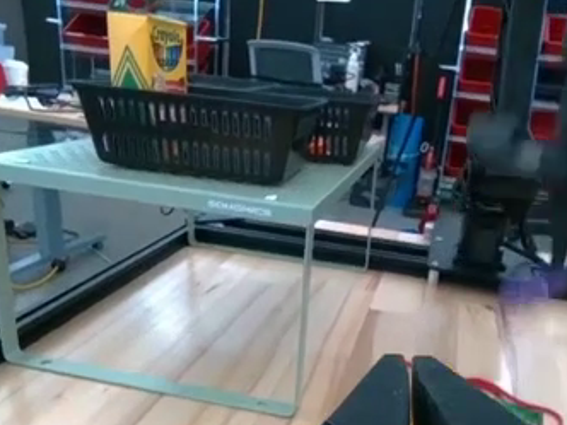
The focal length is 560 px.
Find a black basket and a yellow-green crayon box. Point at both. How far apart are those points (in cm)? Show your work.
Black basket: at (195, 135), depth ≈ 35.5 cm
Yellow-green crayon box: at (146, 34), depth ≈ 35.7 cm
Offset across the image ≈ 7.4 cm
Depth offset = 35.7 - 35.5 = 0.2 cm
Straight-line distance = √(offset across the image² + depth offset²) = √(7.4² + 0.2²) = 7.4 cm
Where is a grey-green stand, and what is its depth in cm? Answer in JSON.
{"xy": [58, 166], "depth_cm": 36.0}
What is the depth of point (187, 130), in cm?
35.5
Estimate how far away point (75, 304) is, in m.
0.496
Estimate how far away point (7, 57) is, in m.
2.145
